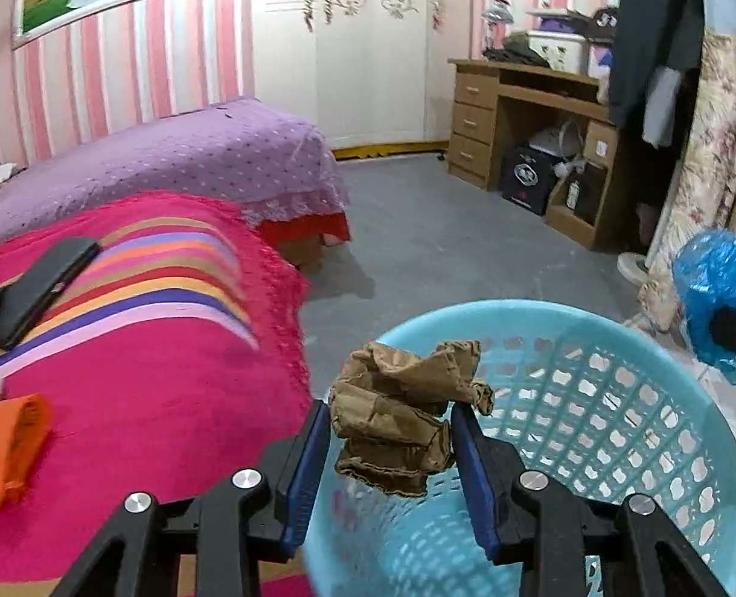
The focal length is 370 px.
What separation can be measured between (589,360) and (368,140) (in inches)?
97.53

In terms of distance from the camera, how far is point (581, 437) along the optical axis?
10.13 inches

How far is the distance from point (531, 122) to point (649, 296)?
4.216 feet

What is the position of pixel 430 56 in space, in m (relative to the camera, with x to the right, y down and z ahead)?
(0.413, -1.732, 2.227)

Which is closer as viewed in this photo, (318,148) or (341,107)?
(318,148)

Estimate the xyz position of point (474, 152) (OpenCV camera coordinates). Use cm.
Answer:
(59.0, -82.9, 193.5)

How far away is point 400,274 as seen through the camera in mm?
1233

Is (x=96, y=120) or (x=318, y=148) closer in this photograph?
(x=318, y=148)

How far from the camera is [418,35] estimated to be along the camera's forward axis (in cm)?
211.1

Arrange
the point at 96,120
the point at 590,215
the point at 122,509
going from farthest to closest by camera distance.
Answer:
the point at 96,120 → the point at 590,215 → the point at 122,509

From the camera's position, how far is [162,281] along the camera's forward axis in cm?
26.0

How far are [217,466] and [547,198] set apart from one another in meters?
1.840

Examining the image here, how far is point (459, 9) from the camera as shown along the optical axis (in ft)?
6.805

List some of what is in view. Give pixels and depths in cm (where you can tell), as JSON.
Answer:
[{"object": "wooden desk", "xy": [534, 116], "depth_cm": 172.1}, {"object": "black case", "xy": [45, 291]}, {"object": "striped pink bedspread", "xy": [118, 369], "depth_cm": 18.3}, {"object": "bag", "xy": [727, 297]}, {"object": "crumpled brown paper wad", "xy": [401, 412], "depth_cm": 10.9}, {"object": "orange wrapper", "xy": [9, 448]}]

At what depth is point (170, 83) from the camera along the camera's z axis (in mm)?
2130

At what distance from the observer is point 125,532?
2.02 inches

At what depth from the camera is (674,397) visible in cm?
18.2

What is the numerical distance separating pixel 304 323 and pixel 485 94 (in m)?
1.549
